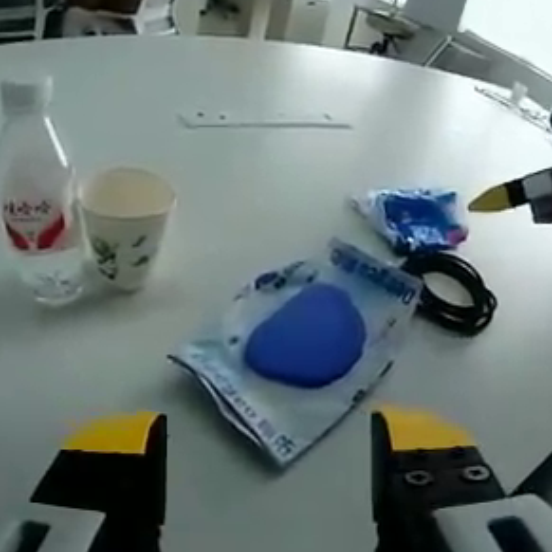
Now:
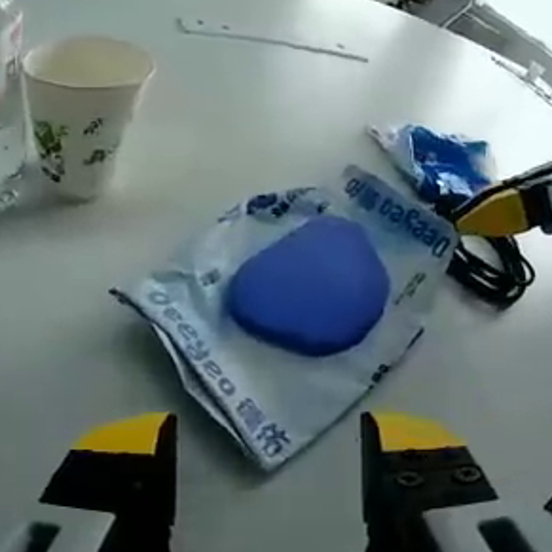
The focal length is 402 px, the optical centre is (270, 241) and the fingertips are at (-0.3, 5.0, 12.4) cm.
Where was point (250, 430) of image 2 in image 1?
[267, 439]
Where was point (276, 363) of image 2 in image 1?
[283, 394]
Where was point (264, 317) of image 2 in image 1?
[273, 364]
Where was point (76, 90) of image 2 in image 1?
[125, 219]
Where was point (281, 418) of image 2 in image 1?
[289, 430]
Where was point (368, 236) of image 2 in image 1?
[349, 295]
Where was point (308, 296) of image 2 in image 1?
[303, 346]
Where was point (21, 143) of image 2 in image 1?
[81, 251]
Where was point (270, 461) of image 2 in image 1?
[283, 459]
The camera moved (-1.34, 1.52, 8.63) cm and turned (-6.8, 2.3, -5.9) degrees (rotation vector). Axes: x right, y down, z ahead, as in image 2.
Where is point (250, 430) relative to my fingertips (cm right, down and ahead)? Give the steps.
In image 1: (267, 439)
Lens distortion: too large to triangulate
Depth: about 14.9 cm
Right of the camera: about -0.8 cm
Down from the camera: about 7.6 cm
Offset = (right, down, depth) - fingertips = (-0.8, 7.6, 14.9) - (-0.3, 5.0, 12.4) = (-0.5, 2.6, 2.5) cm
Between the fingers? no
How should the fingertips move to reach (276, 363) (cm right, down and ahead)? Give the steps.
In image 1: (283, 394)
Lens distortion: small
With the camera's turn undone = (283, 394) rotated by (6.8, -2.3, 5.9) degrees = (254, 341)
Parallax in x = 254 - 276 = -22 px
Pixels from centre = 254 - 270 = -16 px
Depth = (focal length * move right - pixels from centre * move ahead) / parallax = (402 * (-1.34) - (-16) * 8.63) / (-22) = (-538.68 - (-138.08)) / (-22) = -400.6 / (-22) = 18.2 cm
Right of the camera: about 0.3 cm
Down from the camera: about 5.7 cm
Offset = (right, down, depth) - fingertips = (0.3, 5.7, 18.2) - (-0.3, 5.0, 12.4) = (0.6, 0.7, 5.8) cm
Between the fingers? no
